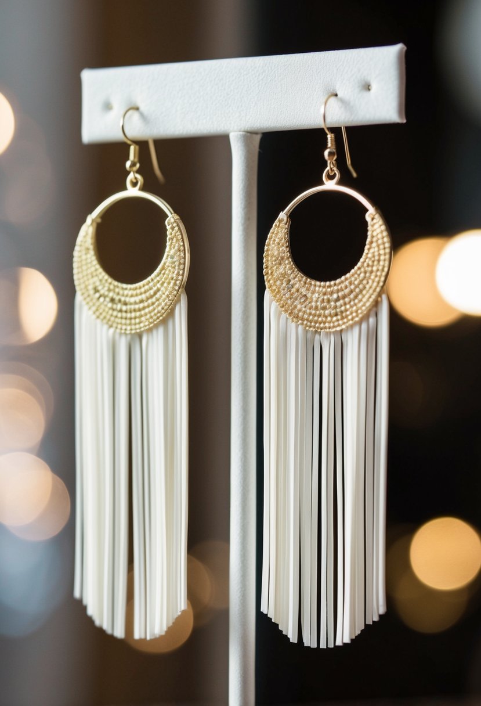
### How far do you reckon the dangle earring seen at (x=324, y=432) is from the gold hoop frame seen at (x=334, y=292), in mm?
34 mm

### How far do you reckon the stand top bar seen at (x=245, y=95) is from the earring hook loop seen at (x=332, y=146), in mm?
24 mm

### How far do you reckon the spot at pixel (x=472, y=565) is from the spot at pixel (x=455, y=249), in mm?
102 mm

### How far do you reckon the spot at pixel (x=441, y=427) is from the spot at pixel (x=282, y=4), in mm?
145 mm

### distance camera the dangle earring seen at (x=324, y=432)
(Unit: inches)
9.4 in

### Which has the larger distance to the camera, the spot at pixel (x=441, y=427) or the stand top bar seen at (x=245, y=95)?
The spot at pixel (x=441, y=427)

